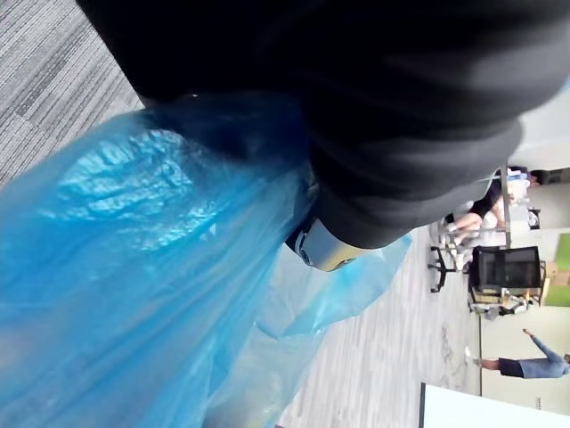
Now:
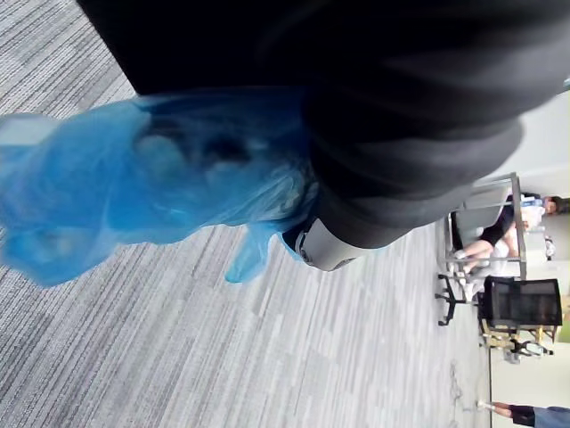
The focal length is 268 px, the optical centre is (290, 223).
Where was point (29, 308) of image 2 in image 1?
hidden
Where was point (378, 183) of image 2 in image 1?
on the gripper
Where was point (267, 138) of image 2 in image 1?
moved
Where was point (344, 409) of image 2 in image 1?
[351, 358]
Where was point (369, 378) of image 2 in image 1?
[371, 334]
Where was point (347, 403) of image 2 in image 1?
[354, 353]
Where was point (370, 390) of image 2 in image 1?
[372, 344]
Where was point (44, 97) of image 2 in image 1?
hidden
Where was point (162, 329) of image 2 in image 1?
hidden
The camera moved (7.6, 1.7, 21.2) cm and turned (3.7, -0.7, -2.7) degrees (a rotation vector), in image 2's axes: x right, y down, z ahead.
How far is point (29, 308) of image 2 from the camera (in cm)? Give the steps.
Match in image 1: hidden, so can't triangulate
Depth ≈ 44.5 cm
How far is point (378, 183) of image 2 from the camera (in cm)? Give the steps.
Match in image 1: it moves with the camera, so can't triangulate
Depth ≈ 7.3 cm
